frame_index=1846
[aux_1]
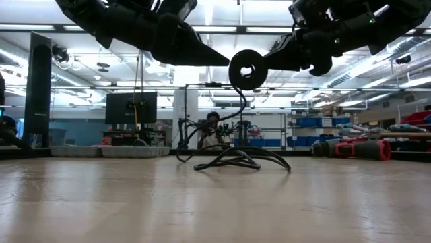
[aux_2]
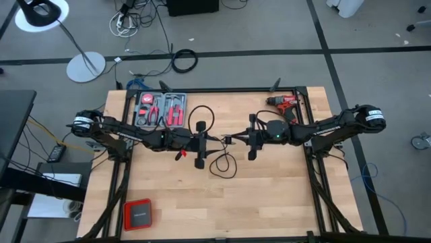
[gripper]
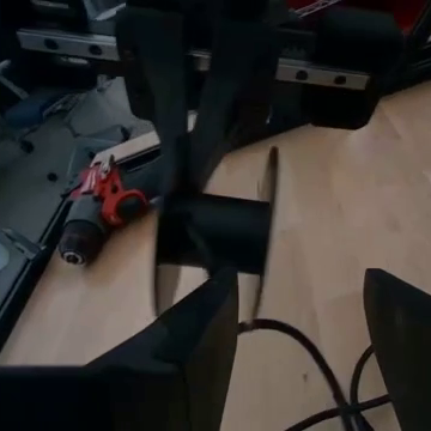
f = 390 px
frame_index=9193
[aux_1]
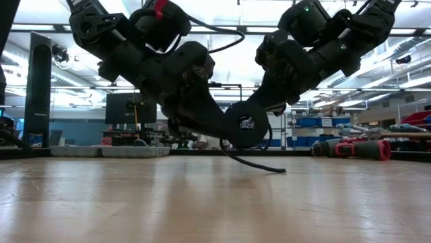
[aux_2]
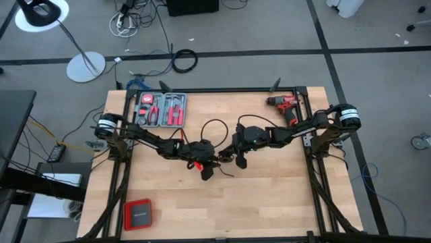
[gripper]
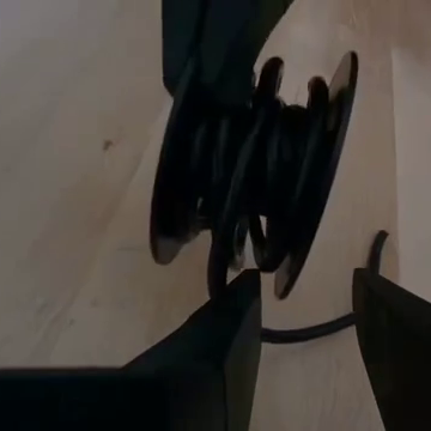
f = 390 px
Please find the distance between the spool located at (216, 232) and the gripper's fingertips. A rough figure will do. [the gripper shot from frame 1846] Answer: 4 centimetres
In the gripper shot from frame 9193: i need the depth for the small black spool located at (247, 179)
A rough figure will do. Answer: 9 centimetres
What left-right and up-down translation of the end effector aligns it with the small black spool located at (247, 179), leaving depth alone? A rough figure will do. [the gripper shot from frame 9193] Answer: 2 centimetres to the left; 3 centimetres up
